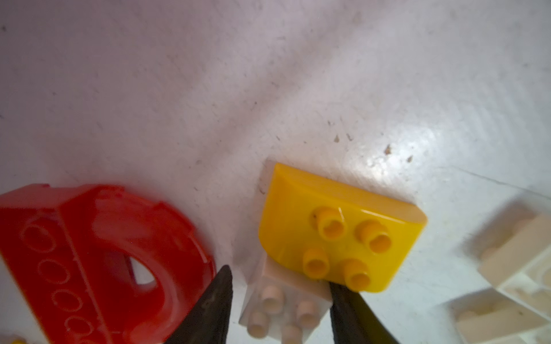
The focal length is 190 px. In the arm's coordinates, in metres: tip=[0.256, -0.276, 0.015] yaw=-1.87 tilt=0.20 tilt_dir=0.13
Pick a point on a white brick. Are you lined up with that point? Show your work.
White brick: pixel (283, 310)
Where the gripper would land: (276, 278)
Gap right in the picture ≈ 0.004 m
Gap up in the picture ≈ 0.004 m
Picture right, in the arm's axes = (cos(yaw), sin(yaw)) = (cos(-1.87), sin(-1.87)) = (-0.295, -0.956)
Picture up, in the arm's axes = (-sin(yaw), cos(yaw)) = (0.956, -0.295)
Move = gap right × picture right + gap up × picture up = 0.004 × (-0.295, -0.956) + 0.004 × (0.956, -0.295) = (0.003, -0.005) m
New position = tip + move = (0.256, -0.276) + (0.003, -0.005) = (0.259, -0.281) m
Distance to move = √(0.003² + (-0.005)²) = 0.006 m
Lined up (within 0.02 m)? 0.006 < 0.02, so yes
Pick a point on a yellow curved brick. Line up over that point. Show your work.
Yellow curved brick: pixel (336, 229)
Where the gripper would land: (276, 278)
Gap right in the picture ≈ 0.021 m
Gap up in the picture ≈ 0.039 m
Picture right, in the arm's axes = (cos(yaw), sin(yaw)) = (cos(-1.87), sin(-1.87)) = (-0.295, -0.956)
Picture up, in the arm's axes = (-sin(yaw), cos(yaw)) = (0.956, -0.295)
Move = gap right × picture right + gap up × picture up = 0.021 × (-0.295, -0.956) + 0.039 × (0.956, -0.295) = (0.031, -0.032) m
New position = tip + move = (0.256, -0.276) + (0.031, -0.032) = (0.287, -0.308) m
Distance to move = √(0.031² + (-0.032)²) = 0.045 m
Lined up before the move (within 0.02 m)? 0.045 ≥ 0.02, so no
